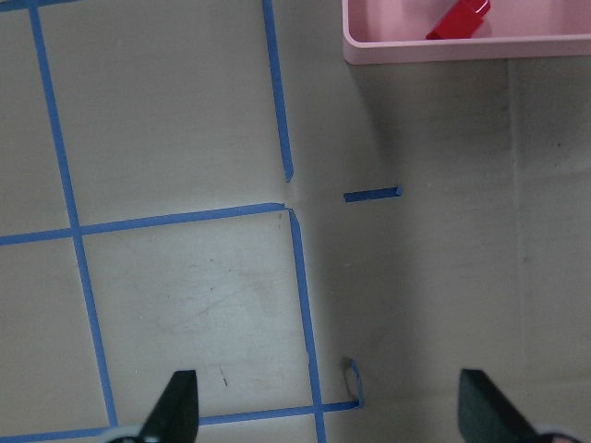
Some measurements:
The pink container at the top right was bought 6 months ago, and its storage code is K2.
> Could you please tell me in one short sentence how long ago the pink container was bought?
It was bought 6 months ago.
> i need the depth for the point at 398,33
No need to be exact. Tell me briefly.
Roughly 43 centimeters.
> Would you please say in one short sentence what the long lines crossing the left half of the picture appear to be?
They appear to be strips of blue tape.
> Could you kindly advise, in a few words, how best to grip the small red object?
Gently, by two opposite sides.
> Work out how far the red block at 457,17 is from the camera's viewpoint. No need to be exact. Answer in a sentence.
It's roughly 40 centimeters from the lens.
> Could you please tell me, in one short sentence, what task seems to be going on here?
The gripper seems to be moving a small block into or out of a bin.
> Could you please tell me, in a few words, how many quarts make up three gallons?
Twelve quarts.
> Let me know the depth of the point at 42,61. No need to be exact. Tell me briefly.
Roughly 45 centimeters from the viewpoint.
